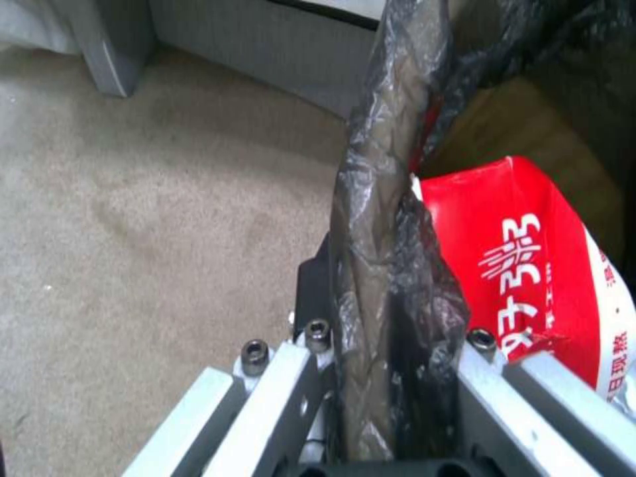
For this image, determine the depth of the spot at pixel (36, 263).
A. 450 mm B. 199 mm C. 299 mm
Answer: A.
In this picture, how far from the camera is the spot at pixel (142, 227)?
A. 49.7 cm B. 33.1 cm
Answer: A.
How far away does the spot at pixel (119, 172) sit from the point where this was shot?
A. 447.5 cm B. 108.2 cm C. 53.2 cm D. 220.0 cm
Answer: C.
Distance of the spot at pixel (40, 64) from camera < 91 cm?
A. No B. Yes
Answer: B.
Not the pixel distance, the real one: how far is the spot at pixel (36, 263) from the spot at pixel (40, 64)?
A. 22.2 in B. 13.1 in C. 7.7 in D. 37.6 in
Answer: B.
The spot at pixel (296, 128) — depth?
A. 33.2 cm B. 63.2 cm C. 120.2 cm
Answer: B.
